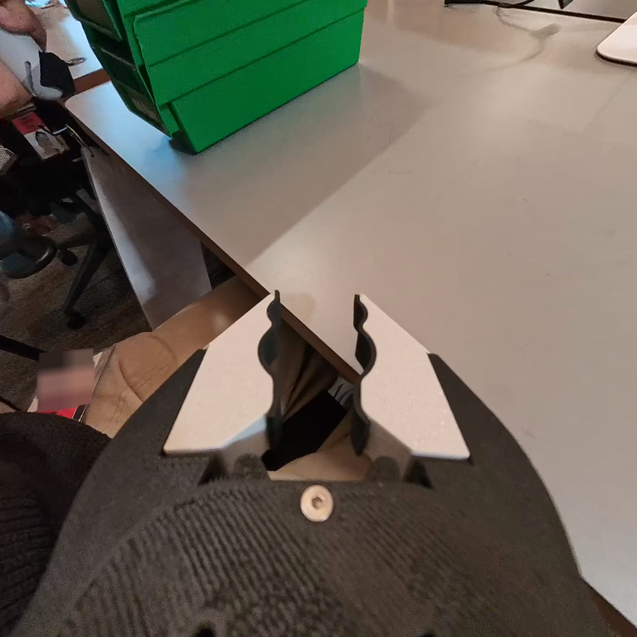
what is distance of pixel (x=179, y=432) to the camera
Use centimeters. It's about 6.6 cm away.
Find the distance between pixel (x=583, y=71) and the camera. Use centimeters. Pixel (x=583, y=71) sits about 29.6 cm away.
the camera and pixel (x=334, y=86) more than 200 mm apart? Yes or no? yes
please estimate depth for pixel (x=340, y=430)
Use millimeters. Depth: 278 mm.
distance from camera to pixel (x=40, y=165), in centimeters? Roughly 72.7 cm from the viewpoint.
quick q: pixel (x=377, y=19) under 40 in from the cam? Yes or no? yes
